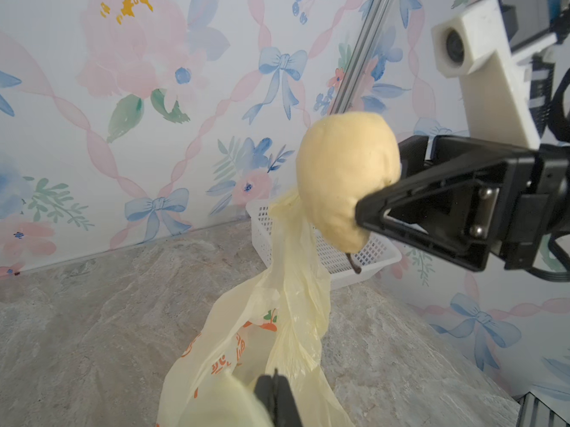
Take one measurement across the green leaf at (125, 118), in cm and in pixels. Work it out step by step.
Real size ≈ 8.0 cm
Edges: (115, 139), (136, 96)
Size in the image = sqrt((136 - 115)^2 + (139 - 96)^2) = 48 px
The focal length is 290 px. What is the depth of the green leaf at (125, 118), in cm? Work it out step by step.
Depth = focal length * real size / size in the image = 290 * 8.0 / 48 = 48.3 cm
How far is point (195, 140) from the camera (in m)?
0.615
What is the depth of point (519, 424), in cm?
56.5
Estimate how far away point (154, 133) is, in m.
0.549
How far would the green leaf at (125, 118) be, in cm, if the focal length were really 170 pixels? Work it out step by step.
Depth = focal length * real size / size in the image = 170 * 8.0 / 48 = 28.3 cm
